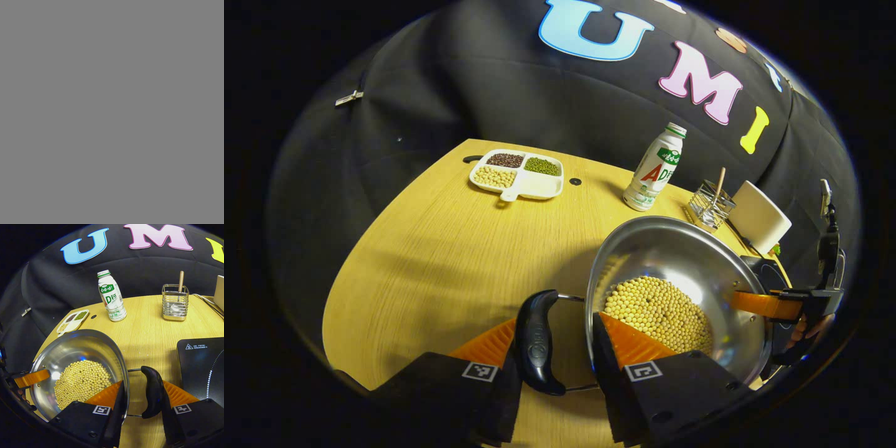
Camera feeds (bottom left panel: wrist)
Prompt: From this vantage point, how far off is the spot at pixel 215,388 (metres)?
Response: around 0.060 m

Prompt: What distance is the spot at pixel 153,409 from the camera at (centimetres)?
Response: around 7.3 cm

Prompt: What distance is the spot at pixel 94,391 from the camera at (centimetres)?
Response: around 18.6 cm

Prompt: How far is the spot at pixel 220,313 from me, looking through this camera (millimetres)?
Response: around 183 mm

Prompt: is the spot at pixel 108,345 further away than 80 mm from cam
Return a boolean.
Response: true

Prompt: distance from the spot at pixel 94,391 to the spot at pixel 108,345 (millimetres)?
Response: around 120 mm

